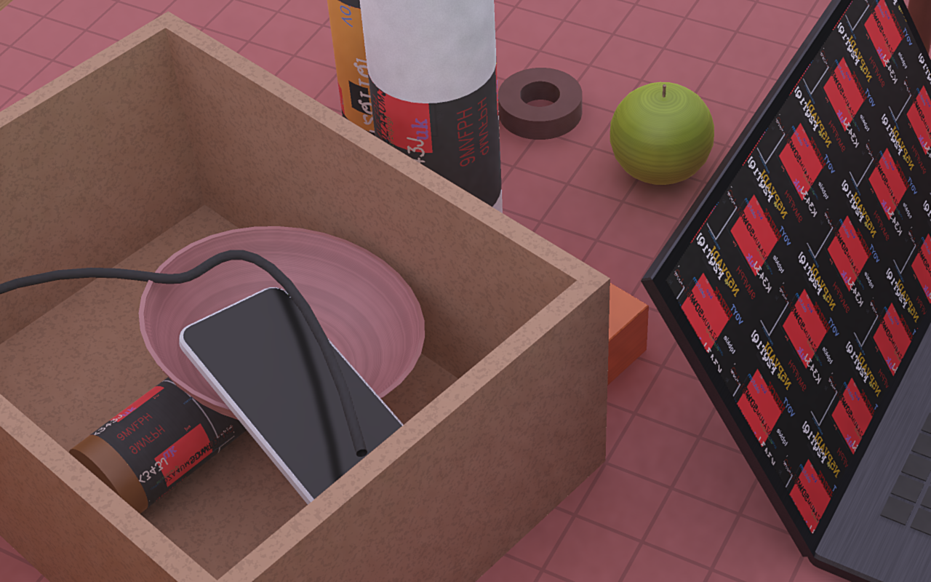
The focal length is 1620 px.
> How far off is the phone at (286, 388) from whoever took this picture?
roughly 95.6 cm
> From the camera, how far is the surface at (414, 373)?
roughly 111.1 cm
> Measure the straight-line distance from the phone at (286, 388) to the surface at (849, 547).
roughly 35.4 cm
> What is the depth value of the surface at (225, 554)?
roughly 101.4 cm
> If I'm looking through this camera, how far away is the surface at (849, 547)?
roughly 98.6 cm
> Please compute the straight-line distance between the surface at (254, 176) and the surface at (225, 554).
roughly 28.2 cm
> What is the Euclidean distance between the surface at (69, 76) and the surface at (414, 373)?
roughly 30.6 cm
> distance from camera to the surface at (69, 76)?
roughly 108.7 cm
